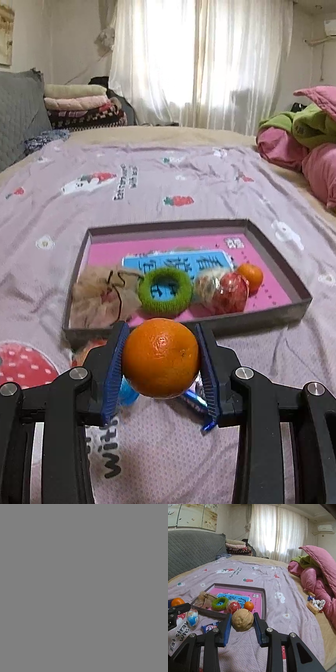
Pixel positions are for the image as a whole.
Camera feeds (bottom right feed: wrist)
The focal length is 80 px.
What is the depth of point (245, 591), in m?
0.442
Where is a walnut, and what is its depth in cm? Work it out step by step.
Position in the image: (242, 620)
Edges: (231, 620), (253, 620)
Span in pixels = 253 - 231 = 22 px
True span ≈ 3.0 cm
Depth = focal length × true span / span in pixels = 80 × 3.0 / 22 = 10.9 cm
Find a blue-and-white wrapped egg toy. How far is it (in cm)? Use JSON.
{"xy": [192, 618], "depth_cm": 21.9}
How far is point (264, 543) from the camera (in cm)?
225.9
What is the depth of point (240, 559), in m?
1.247
